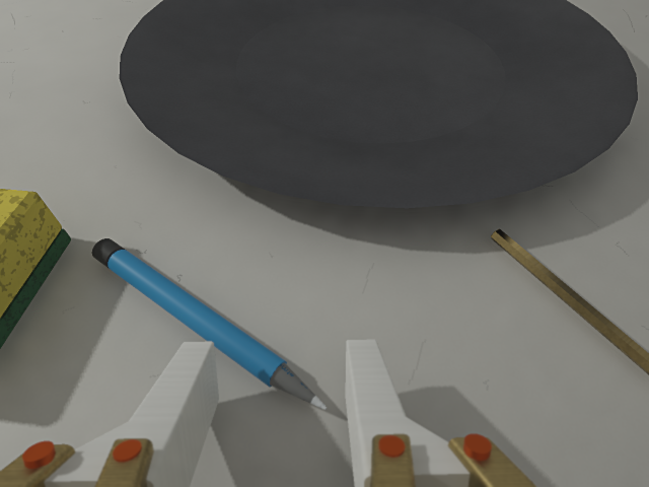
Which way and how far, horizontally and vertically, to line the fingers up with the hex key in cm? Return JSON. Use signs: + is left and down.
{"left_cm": -9.4, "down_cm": -0.9}
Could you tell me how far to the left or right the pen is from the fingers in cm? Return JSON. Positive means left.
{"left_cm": 2.4}
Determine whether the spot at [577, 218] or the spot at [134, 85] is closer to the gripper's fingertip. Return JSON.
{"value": "spot at [577, 218]"}
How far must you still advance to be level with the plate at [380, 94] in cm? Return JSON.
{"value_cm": 12.6}
